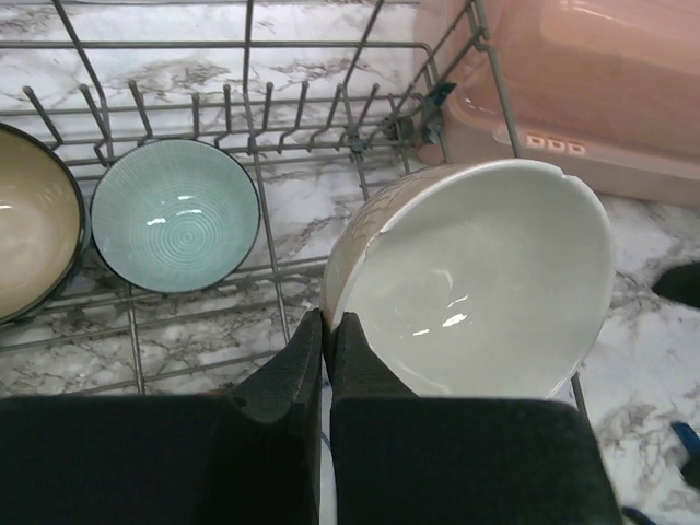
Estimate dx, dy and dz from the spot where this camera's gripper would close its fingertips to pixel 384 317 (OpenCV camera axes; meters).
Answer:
(0.020, 0.002, 0.030)

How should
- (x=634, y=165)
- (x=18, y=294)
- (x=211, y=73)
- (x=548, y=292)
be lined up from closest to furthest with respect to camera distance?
(x=548, y=292), (x=18, y=294), (x=634, y=165), (x=211, y=73)

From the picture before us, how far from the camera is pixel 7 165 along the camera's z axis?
25.8 cm

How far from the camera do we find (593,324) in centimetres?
17.3

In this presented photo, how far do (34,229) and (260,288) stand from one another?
0.550 feet

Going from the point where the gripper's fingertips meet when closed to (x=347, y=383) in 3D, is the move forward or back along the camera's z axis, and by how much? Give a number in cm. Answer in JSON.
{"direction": "back", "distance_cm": 6.4}

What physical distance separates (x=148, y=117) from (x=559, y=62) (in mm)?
334

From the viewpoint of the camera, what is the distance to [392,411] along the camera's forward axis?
3.4 cm

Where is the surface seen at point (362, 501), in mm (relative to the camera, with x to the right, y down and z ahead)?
(1, 16, 30)

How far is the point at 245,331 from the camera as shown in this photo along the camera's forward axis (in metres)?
0.36

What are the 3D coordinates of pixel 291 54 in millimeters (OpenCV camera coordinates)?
(-63, -215, 429)

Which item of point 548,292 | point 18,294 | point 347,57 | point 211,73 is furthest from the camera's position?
point 347,57

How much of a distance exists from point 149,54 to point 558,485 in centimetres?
46.5

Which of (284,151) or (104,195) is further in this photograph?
(284,151)

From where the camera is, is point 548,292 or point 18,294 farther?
point 18,294

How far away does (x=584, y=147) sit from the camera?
0.35 m

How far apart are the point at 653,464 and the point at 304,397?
52.2 cm

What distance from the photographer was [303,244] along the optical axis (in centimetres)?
39.3

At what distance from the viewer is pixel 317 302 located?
0.39m

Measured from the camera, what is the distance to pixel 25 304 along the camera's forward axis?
243mm

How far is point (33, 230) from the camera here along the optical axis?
26.5cm

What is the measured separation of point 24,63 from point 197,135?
5.93 inches

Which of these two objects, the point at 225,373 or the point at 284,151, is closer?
the point at 225,373

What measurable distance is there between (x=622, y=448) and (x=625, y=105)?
0.34 metres

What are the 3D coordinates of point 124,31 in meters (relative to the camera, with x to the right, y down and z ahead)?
(-0.211, -0.217, 0.389)

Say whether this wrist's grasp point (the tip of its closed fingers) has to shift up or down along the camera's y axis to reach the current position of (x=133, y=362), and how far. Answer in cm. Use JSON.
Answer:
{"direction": "down", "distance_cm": 5.6}

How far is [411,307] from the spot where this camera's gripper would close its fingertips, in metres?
0.05
